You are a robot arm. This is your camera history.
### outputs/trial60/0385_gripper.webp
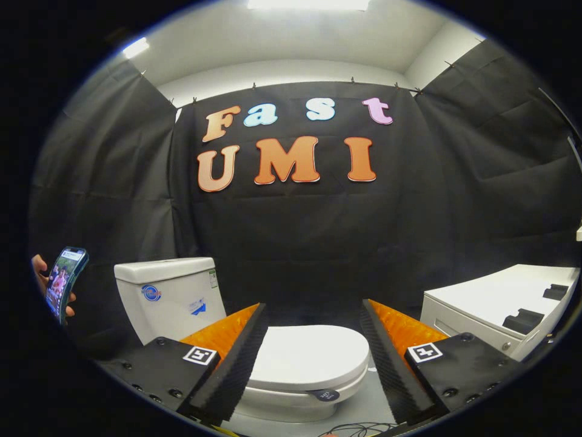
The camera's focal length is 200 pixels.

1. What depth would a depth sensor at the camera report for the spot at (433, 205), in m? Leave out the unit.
1.01
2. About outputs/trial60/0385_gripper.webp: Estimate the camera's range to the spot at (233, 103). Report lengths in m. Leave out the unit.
1.41
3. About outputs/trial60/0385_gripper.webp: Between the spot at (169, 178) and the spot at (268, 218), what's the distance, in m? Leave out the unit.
0.92
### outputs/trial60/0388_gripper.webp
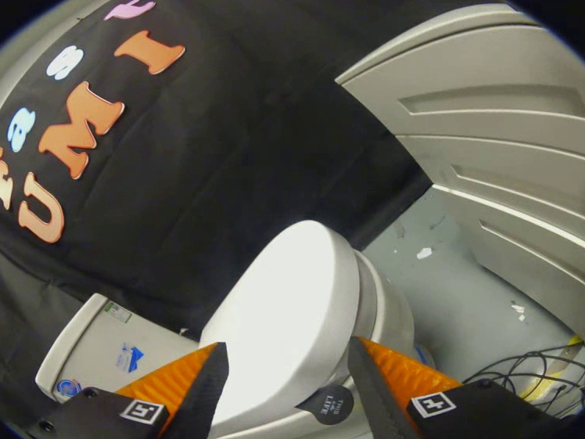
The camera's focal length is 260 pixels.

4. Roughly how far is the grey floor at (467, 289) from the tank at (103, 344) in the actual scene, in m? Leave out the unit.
0.82
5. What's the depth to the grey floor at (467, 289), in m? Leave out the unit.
0.47
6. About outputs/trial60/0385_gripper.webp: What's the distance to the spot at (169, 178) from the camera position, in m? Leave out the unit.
1.33
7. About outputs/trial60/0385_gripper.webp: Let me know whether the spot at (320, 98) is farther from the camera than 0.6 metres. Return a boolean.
True
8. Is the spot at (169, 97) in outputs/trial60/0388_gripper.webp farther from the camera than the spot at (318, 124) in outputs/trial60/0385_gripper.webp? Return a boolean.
False
